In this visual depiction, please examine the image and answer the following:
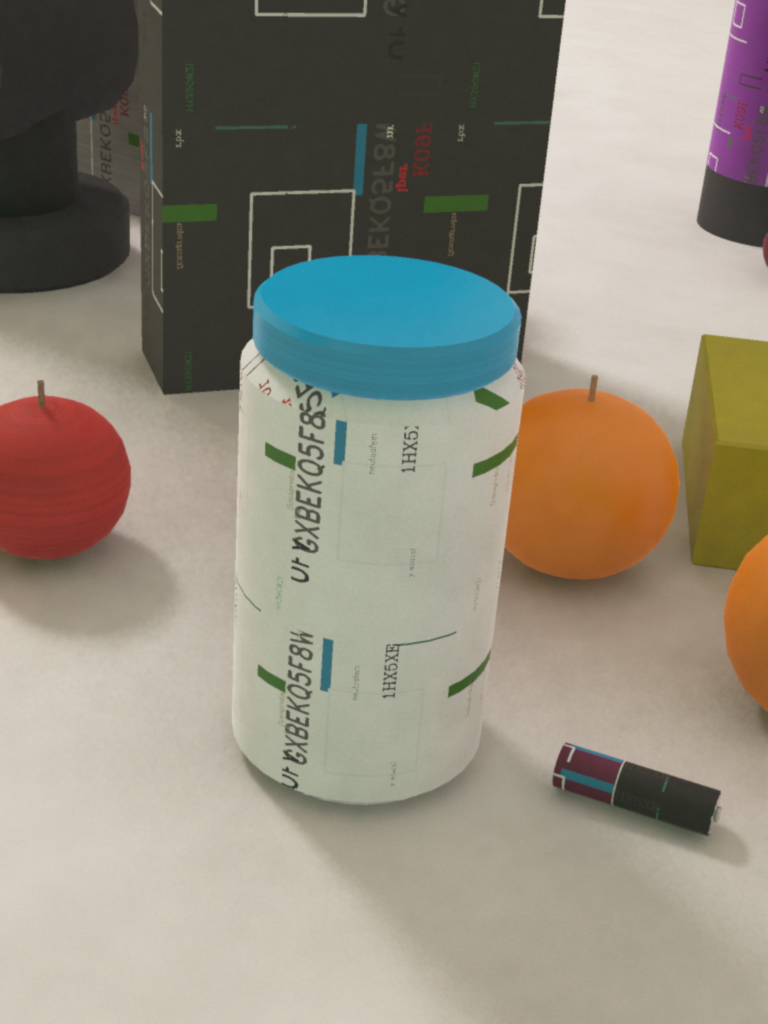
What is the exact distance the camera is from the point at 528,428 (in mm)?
548

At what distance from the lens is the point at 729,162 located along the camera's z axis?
95.4 centimetres

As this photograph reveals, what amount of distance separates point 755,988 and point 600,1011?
0.045 metres

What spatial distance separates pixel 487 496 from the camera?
40.8 cm

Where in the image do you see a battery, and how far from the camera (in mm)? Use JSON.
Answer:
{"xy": [637, 788], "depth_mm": 448}

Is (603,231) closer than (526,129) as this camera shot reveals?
No

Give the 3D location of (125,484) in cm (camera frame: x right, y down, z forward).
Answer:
(-9.7, -1.0, 55.3)

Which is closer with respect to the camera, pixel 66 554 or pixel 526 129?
pixel 66 554

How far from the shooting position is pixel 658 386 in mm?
750

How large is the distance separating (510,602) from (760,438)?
11.7cm

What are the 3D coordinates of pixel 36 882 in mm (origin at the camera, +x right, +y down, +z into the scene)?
(-97, 104, 412)

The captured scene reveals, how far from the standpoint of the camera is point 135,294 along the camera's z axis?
812mm

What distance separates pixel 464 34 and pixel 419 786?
14.53 inches

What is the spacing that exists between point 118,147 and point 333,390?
1.933 feet

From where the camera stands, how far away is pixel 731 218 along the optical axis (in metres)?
0.965

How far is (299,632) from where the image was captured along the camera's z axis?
419 mm

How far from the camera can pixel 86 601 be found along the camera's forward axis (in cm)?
53.9

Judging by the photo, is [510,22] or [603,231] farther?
[603,231]
